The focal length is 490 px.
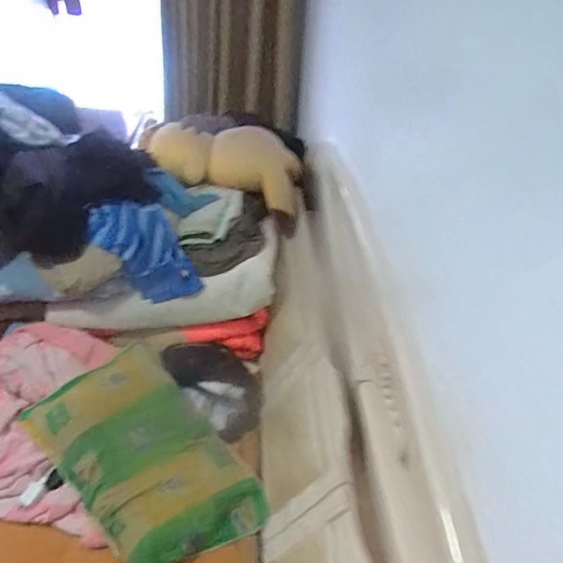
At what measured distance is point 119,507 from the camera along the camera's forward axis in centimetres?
117.5

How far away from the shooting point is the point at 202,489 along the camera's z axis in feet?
3.945

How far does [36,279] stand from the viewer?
54.50 inches

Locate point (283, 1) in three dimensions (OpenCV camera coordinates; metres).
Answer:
(0.006, -1.414, 2.520)

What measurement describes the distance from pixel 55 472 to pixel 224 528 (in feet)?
1.478

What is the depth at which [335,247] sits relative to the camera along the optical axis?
1913 mm

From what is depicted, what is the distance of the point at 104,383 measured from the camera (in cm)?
131.4

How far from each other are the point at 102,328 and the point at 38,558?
623mm

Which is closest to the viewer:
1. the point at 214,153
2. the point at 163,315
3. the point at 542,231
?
the point at 163,315

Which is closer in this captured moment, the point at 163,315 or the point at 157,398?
the point at 157,398

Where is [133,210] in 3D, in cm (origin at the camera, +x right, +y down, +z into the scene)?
(-42.9, -20.5, 142.1)

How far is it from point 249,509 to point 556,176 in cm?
160.1

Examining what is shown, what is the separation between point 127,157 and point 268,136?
50.9 centimetres

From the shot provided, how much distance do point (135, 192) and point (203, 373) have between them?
596mm

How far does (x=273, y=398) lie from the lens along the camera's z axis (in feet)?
4.652

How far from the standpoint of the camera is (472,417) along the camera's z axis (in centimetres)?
191.7

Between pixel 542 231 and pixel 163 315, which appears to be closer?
pixel 163 315

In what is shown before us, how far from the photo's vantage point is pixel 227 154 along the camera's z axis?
5.812 ft

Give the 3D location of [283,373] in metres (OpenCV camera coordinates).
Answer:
(0.006, 0.268, 1.428)

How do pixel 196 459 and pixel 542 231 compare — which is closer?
pixel 196 459

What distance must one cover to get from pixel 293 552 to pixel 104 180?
1.142m

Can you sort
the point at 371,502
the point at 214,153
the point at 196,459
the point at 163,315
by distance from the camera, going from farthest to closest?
1. the point at 214,153
2. the point at 163,315
3. the point at 196,459
4. the point at 371,502

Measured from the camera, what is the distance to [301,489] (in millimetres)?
1107
